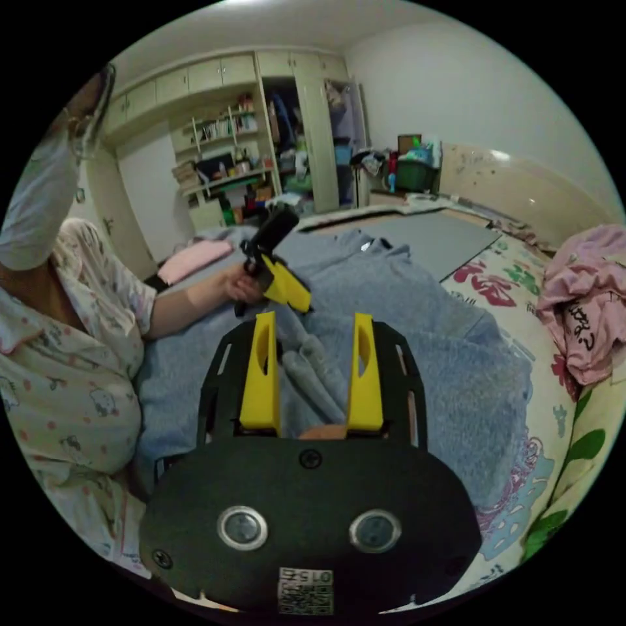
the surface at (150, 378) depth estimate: 34 centimetres
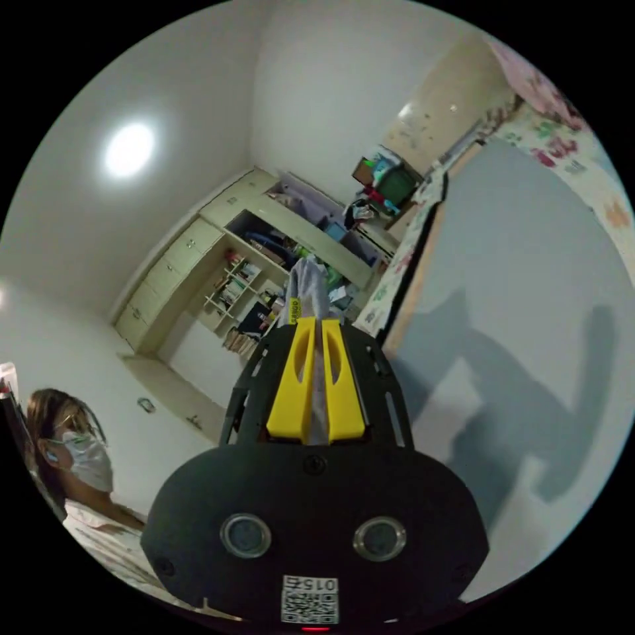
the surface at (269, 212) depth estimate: 343 centimetres
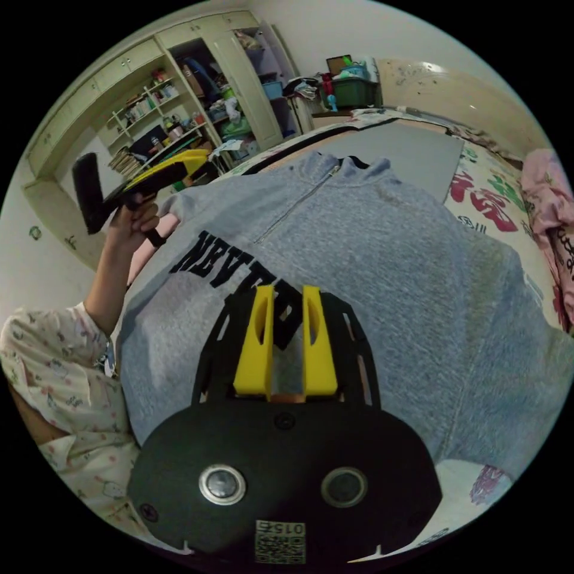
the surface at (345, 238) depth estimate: 29 centimetres
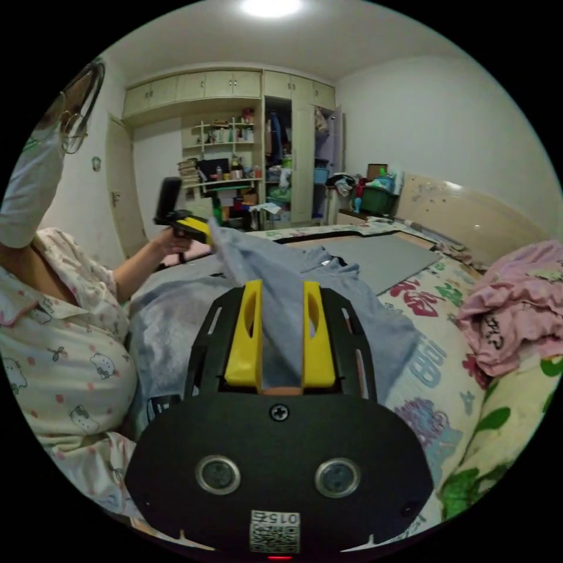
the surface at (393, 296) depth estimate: 64 centimetres
